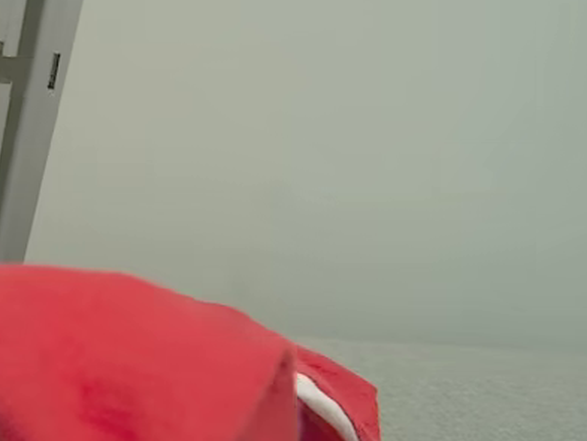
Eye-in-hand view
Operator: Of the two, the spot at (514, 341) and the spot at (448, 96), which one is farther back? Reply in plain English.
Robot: Of the pair the spot at (514, 341) and the spot at (448, 96), the one farther out is the spot at (514, 341).
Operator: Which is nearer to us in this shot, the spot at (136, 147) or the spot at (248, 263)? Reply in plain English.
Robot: Of the spot at (136, 147) and the spot at (248, 263), the one in front from the camera's view is the spot at (136, 147).
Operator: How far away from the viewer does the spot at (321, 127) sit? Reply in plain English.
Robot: The depth of the spot at (321, 127) is 0.872 m.
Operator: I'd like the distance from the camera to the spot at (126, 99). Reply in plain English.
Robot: The spot at (126, 99) has a depth from the camera of 0.746 m.
